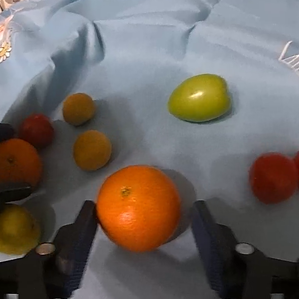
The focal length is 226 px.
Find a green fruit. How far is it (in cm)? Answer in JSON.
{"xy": [199, 97], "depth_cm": 14.1}
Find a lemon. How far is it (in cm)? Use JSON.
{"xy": [10, 229], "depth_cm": 11.0}
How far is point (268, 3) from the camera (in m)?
0.248
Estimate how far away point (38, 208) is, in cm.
14.3
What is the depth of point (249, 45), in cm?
16.4
